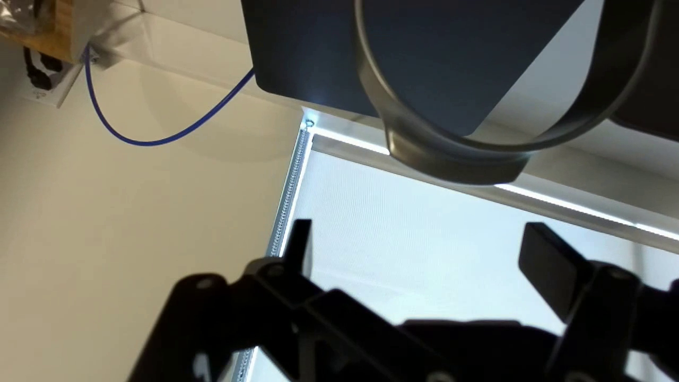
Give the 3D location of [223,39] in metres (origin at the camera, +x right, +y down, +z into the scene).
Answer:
(-0.235, -0.303, 0.772)

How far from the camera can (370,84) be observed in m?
0.162

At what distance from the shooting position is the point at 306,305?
9.2 cm

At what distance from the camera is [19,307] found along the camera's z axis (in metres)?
0.605

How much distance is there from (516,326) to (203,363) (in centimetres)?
7.3

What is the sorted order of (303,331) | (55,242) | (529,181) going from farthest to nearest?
(529,181), (55,242), (303,331)

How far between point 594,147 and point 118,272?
979 mm

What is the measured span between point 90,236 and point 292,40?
0.553 meters

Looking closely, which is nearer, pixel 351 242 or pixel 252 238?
pixel 252 238

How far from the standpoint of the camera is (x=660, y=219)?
94.5 centimetres

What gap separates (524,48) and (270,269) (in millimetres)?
222

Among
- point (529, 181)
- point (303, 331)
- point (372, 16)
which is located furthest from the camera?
point (529, 181)

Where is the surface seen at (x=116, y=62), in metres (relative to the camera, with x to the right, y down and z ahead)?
(-0.419, -0.241, 0.723)

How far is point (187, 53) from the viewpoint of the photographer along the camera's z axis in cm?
75.0

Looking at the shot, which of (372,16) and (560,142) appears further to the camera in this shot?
(372,16)

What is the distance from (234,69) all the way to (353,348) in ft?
2.520

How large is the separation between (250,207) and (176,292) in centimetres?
61.7

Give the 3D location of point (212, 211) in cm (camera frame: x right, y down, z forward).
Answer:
(-23.0, 3.5, 69.3)

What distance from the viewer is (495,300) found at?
33.86 inches

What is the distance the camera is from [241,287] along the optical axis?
0.115m

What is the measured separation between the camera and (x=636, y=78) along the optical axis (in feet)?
0.508

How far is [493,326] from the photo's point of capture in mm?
96
